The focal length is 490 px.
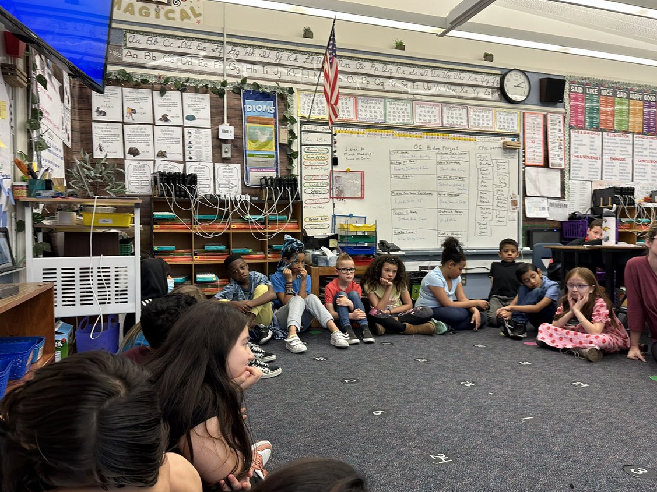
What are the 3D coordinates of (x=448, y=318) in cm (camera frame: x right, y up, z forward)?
(106, -64, 434)

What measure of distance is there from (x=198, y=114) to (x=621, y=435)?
4.55m

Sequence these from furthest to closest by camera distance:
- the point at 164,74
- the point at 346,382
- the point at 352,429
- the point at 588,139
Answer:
the point at 588,139
the point at 164,74
the point at 346,382
the point at 352,429

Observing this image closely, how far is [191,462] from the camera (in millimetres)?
1226

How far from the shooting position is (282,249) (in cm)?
473

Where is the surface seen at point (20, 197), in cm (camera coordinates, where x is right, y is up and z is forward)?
(-167, 26, 271)

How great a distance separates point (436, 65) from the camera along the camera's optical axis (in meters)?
5.90

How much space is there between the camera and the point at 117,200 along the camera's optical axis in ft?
10.1

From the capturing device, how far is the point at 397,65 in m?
5.76

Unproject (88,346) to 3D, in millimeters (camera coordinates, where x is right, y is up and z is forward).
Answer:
(-1543, -646, 3212)

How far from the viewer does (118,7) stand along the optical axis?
497cm

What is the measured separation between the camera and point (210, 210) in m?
5.11

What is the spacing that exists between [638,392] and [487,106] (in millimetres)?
4333

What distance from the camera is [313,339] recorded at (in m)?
4.01

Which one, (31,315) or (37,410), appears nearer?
(37,410)

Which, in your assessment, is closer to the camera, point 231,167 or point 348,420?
point 348,420

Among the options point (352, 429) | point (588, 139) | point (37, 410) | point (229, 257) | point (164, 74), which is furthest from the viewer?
point (588, 139)

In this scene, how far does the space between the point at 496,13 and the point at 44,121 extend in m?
5.41

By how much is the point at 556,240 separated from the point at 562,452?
4.97 meters

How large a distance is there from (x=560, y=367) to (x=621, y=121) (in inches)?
195

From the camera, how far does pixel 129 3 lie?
16.4 ft

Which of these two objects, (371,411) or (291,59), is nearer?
(371,411)

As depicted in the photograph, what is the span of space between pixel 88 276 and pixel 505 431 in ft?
7.90
